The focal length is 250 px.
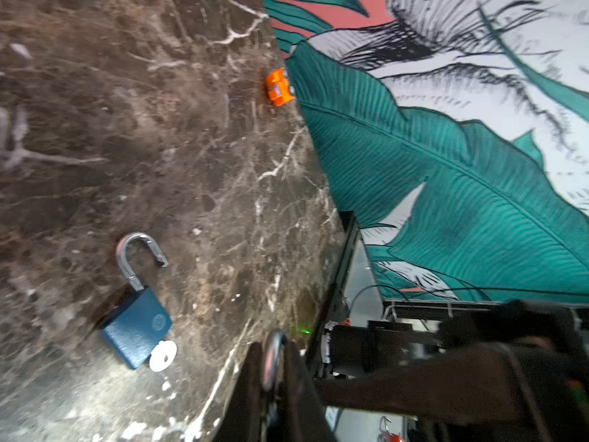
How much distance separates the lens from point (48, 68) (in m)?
0.139

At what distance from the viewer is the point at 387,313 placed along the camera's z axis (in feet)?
2.374

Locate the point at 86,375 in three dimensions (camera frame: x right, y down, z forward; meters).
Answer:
(-0.127, 0.088, 0.142)

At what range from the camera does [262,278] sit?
0.297 m

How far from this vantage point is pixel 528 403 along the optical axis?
0.273 ft

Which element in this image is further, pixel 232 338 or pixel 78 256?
pixel 232 338

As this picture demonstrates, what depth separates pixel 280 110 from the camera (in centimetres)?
38.7

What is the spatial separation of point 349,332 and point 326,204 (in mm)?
218

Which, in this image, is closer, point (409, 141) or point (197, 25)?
point (197, 25)

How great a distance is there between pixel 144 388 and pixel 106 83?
0.689ft

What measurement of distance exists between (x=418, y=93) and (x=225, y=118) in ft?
1.179

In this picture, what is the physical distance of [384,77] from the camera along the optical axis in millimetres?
457

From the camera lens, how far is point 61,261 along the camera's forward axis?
5.37 inches

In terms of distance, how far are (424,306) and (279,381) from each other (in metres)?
0.721

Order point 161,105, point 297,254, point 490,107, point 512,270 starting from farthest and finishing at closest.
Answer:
point 512,270 > point 490,107 > point 297,254 > point 161,105

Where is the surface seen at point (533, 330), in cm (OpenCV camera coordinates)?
(8.7, 3.7, 10.1)

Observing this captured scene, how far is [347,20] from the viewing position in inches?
16.98

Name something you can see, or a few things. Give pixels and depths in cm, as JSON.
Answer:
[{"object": "blue padlock", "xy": [136, 329], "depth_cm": 15.7}, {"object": "shackle", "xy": [269, 365], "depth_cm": 7.9}]
